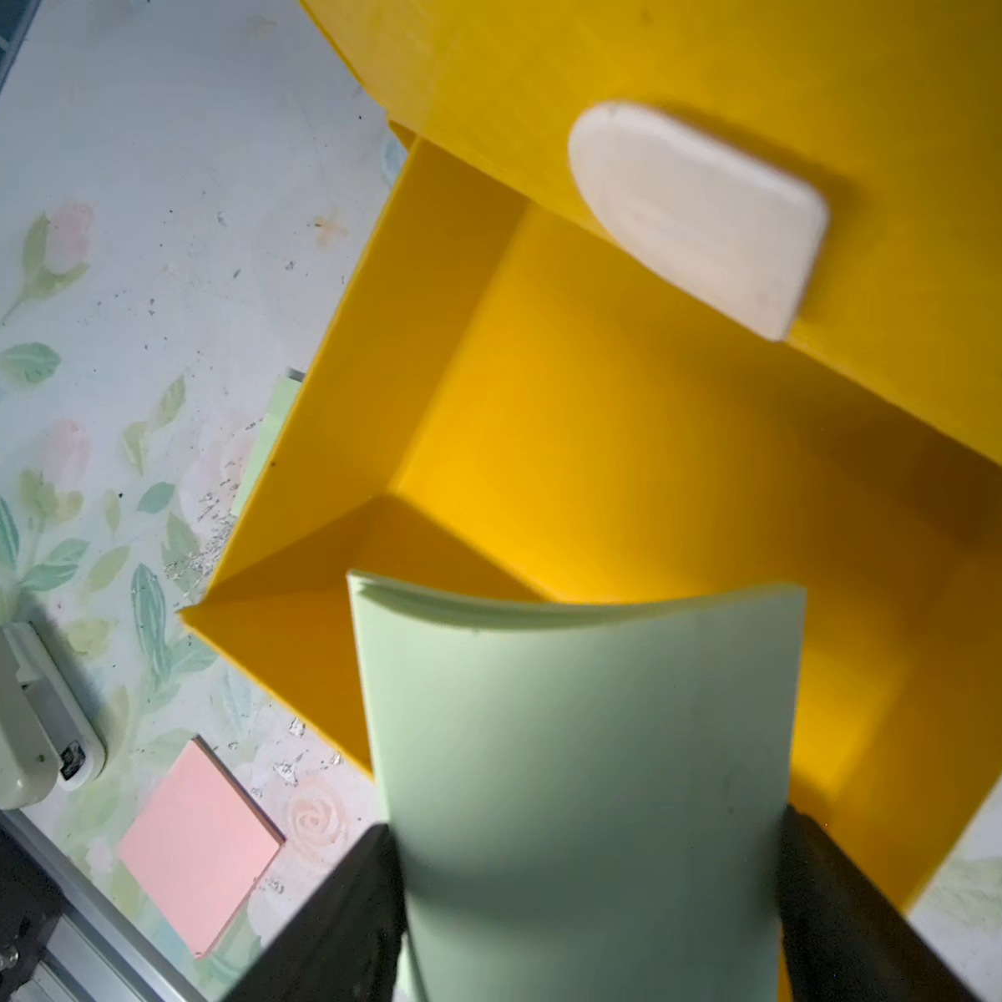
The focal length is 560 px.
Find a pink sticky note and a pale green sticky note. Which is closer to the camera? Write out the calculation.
Pink sticky note: at (202, 843), depth ≈ 30.7 cm
Pale green sticky note: at (580, 736), depth ≈ 7.1 cm
Comparison: 7.1 < 30.7
Answer: pale green sticky note
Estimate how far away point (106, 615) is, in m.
0.337
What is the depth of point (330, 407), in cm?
16.6
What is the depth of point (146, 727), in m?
0.325
